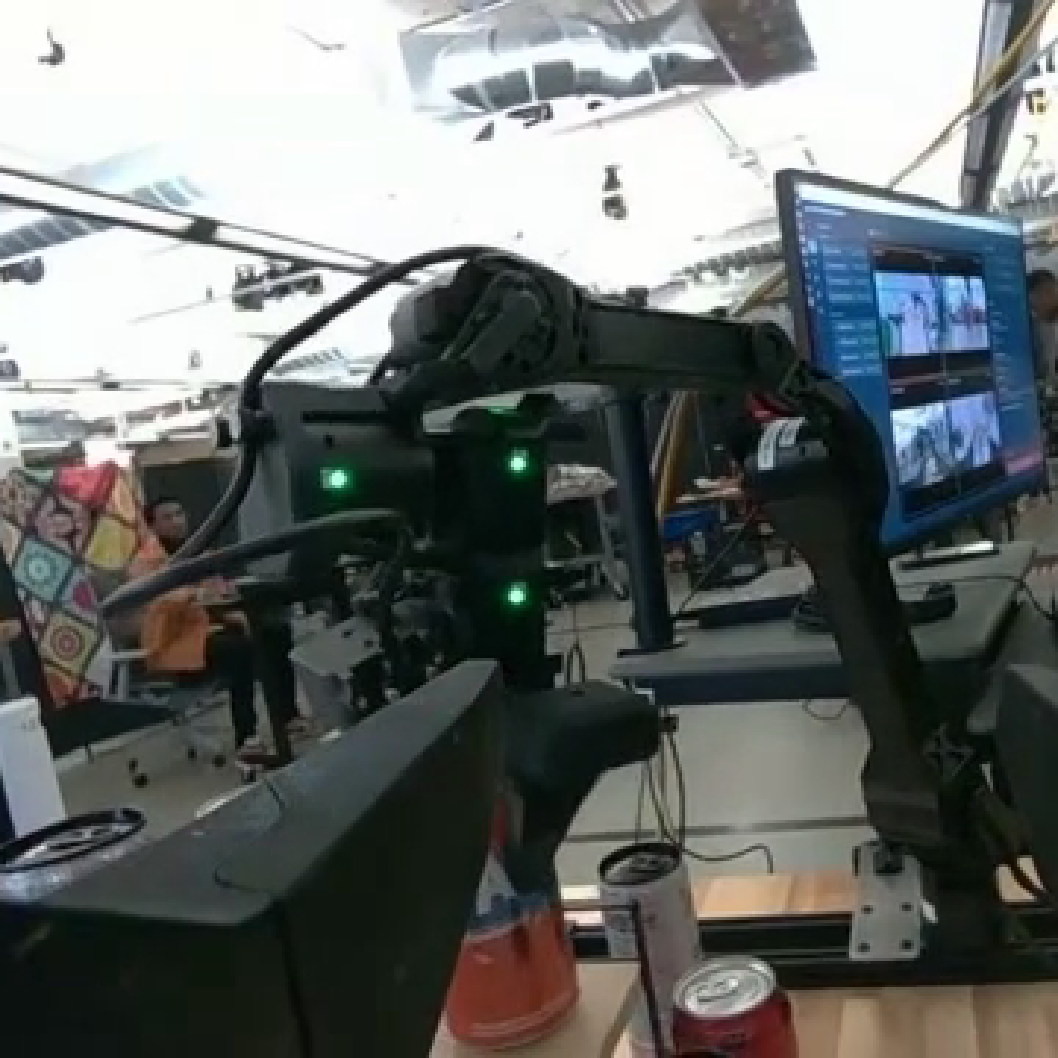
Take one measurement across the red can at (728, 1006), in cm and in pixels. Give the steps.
True size ≈ 5.9 cm
Endpoints: (674, 1006), (789, 1006)
Apparent size = 789 - 674 = 115 px
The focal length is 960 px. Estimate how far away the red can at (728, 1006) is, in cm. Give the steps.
Distance = focal length × true size / apparent size = 960 × 5.9 / 115 = 49.3 cm
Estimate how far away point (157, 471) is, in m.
5.299
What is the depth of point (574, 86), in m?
3.996
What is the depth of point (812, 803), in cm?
321.8
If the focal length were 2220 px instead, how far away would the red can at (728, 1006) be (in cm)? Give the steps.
Distance = focal length × true size / apparent size = 2220 × 5.9 / 115 = 113.9 cm
